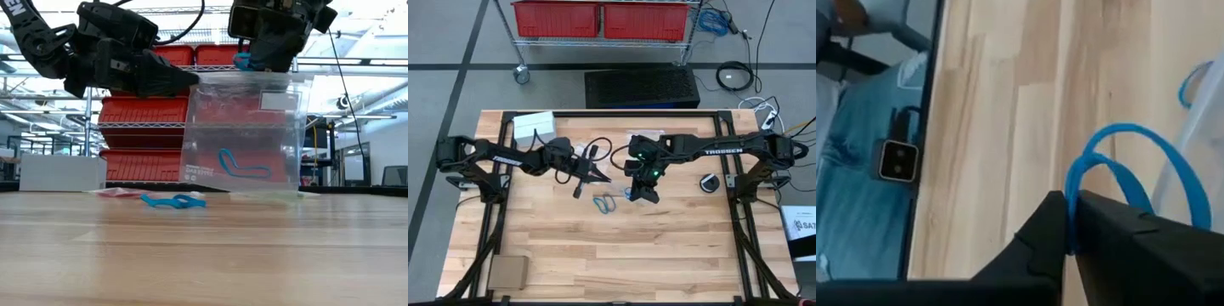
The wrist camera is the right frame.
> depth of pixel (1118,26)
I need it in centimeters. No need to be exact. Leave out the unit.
29
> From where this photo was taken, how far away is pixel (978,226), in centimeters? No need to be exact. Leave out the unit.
35
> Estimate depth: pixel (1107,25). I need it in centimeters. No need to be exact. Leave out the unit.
30
